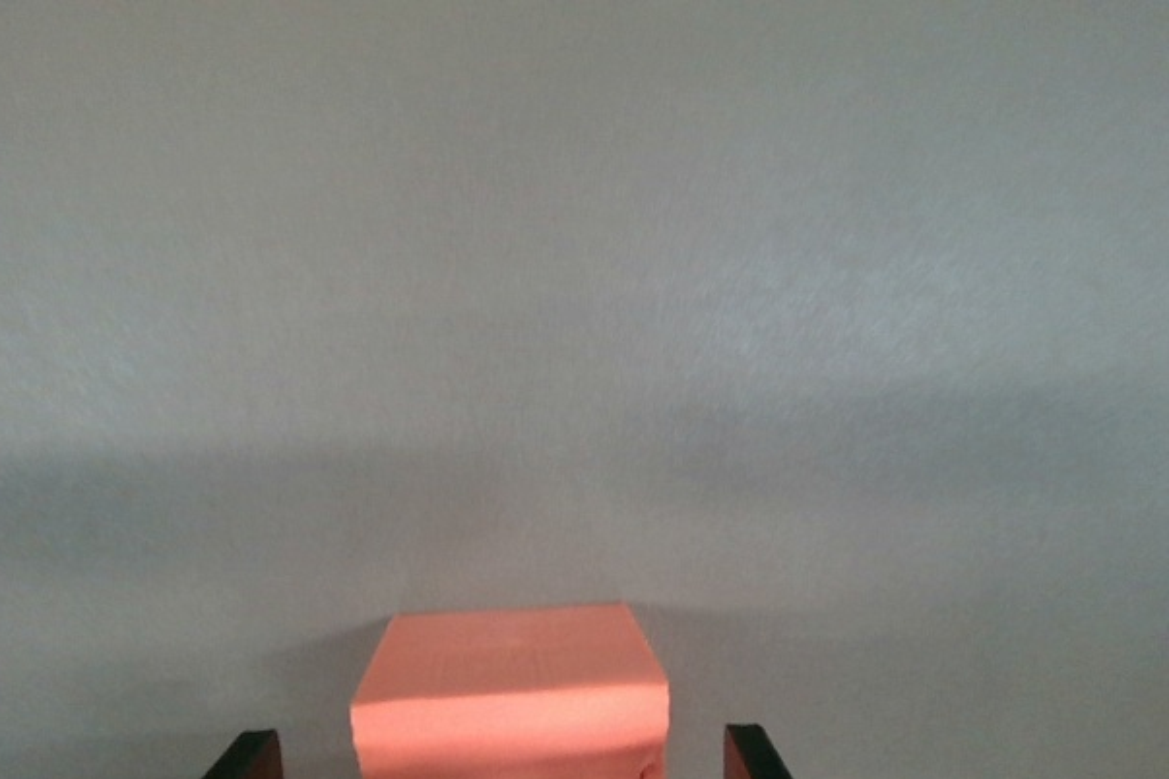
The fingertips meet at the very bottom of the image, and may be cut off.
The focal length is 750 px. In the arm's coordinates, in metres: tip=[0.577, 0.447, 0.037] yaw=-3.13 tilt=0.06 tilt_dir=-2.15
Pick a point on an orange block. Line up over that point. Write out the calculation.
Orange block: pixel (510, 766)
Where the gripper would land: (503, 741)
Offset right in the image: about 0.002 m
Offset up in the image: about 0.004 m
Image right, in the arm's axes = (cos(yaw), sin(yaw)) = (cos(-3.13), sin(-3.13)) = (-1.000, -0.012)
Image up, in the arm's axes = (-sin(yaw), cos(yaw)) = (0.012, -1.000)
Move = offset right * image right + offset up * image up = 0.002 * (-1.000, -0.012) + 0.004 * (0.012, -1.000) = (-0.002, -0.004) m
New position = tip + move = (0.577, 0.447) + (-0.002, -0.004) = (0.575, 0.443) m
Length of the move = sqrt((-0.002)^2 + (-0.004)^2) = 0.004 m
Already lined up (within 0.02 m)? 0.004 < 0.02, so yes
